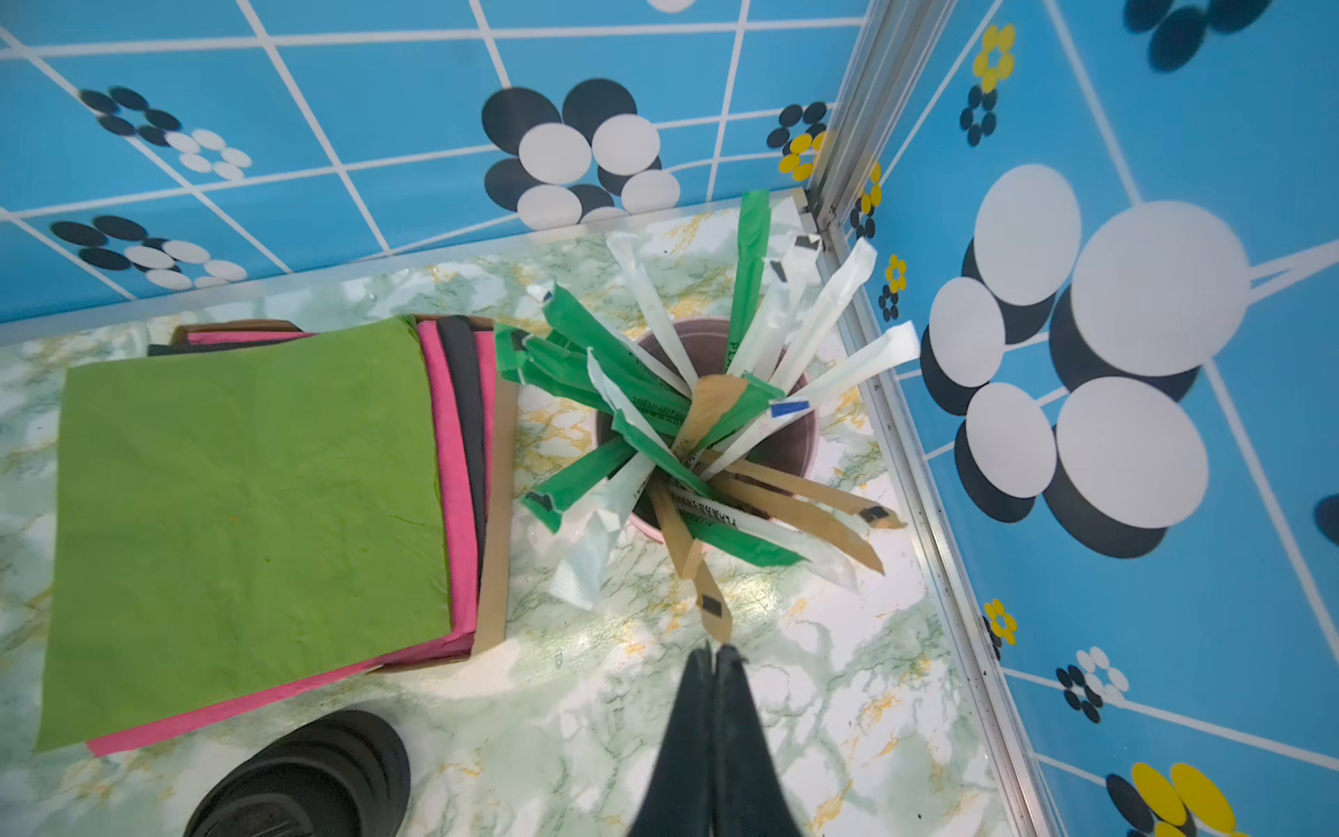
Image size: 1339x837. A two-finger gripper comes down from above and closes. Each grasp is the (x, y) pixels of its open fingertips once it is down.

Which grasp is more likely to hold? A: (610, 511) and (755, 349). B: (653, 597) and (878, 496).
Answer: A

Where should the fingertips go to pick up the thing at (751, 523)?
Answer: [[587, 476], [816, 395]]

